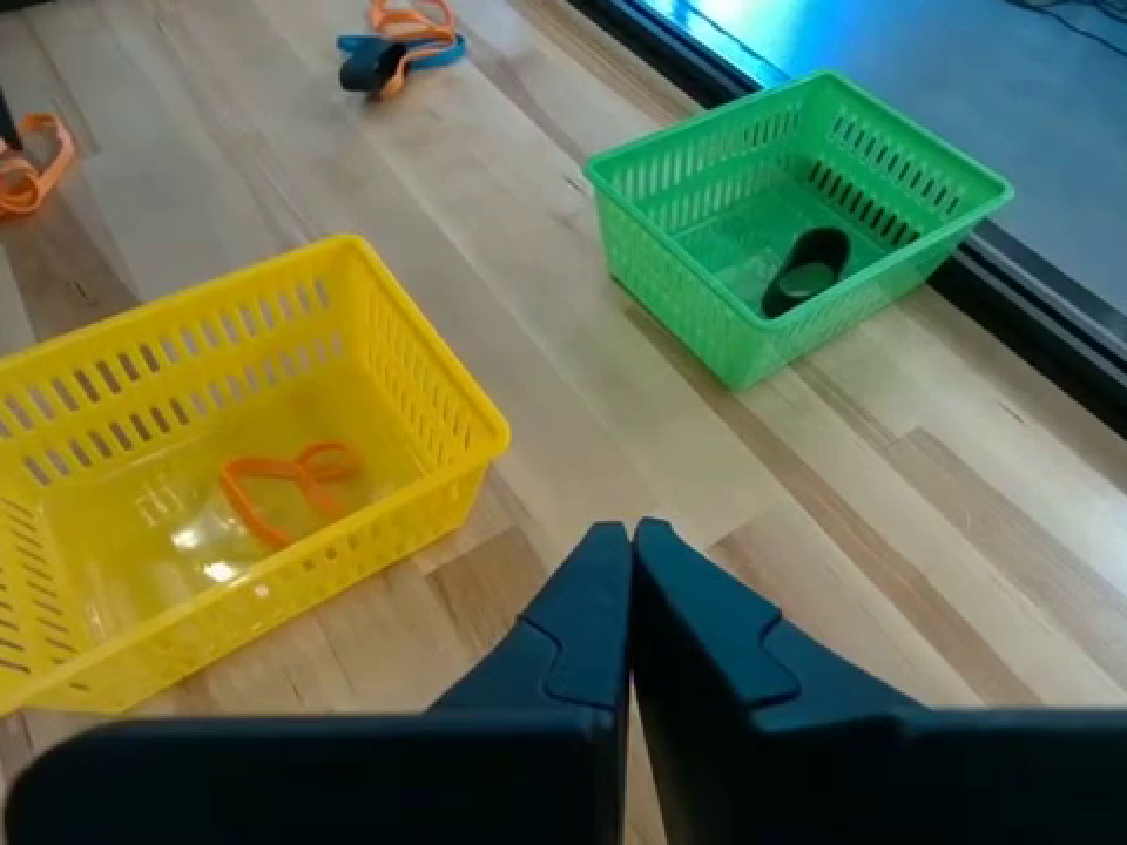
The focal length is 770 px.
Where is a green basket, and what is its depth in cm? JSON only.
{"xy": [801, 160], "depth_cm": 39.0}
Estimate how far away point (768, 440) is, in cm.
30.6
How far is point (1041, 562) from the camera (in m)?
0.281
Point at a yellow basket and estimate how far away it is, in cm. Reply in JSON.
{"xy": [66, 447], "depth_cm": 26.2}
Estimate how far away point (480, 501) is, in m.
0.283
